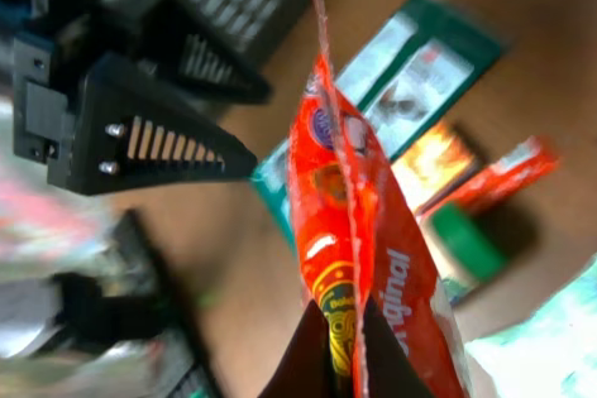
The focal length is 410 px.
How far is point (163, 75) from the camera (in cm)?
25.1
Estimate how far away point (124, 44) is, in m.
0.194
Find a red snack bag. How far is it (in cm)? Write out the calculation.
Position in the image: (528, 163)
Endpoints: (479, 173), (497, 201)
Apparent size = √((497 - 479)² + (201 - 173)²) = 33 px
Physical size ≈ 2.8 cm
Distance from the camera = focal length · physical size / apparent size = 410 · 2.8 / 33 = 34.8 cm
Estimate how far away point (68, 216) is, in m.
0.639
